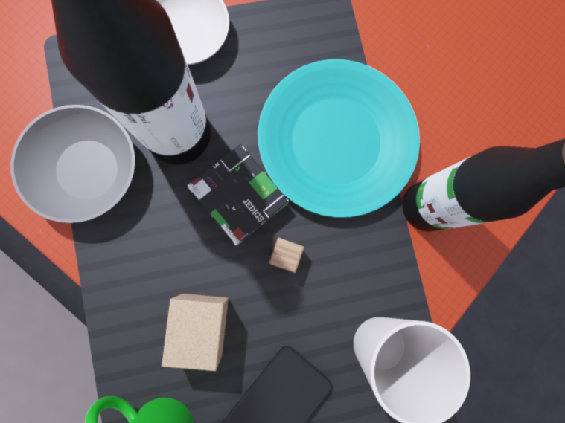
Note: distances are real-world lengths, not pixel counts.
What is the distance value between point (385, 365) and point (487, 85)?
358 millimetres

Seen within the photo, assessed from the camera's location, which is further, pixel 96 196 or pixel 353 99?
pixel 353 99

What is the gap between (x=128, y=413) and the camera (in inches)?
14.22

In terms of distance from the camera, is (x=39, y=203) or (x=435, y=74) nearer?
(x=39, y=203)

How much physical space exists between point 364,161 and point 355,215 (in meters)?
0.07

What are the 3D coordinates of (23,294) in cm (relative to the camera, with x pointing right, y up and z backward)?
(-72.9, -23.2, -103.4)

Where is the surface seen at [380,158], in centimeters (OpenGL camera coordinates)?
(11.4, 6.2, -43.7)

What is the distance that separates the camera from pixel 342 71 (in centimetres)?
43.6

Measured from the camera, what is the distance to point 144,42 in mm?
227

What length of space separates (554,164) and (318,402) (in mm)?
312

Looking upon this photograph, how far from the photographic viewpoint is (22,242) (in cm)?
116.0

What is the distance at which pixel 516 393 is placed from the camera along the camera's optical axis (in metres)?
1.19

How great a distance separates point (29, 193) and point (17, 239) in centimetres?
96.8

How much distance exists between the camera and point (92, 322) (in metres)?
0.40

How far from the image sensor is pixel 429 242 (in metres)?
0.43

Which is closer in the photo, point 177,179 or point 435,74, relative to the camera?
point 177,179

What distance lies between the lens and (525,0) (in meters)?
0.48

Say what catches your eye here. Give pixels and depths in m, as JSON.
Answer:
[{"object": "block", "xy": [286, 255], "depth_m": 0.392}, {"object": "bowl", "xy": [72, 163], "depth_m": 0.416}, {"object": "box", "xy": [195, 331], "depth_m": 0.348}]
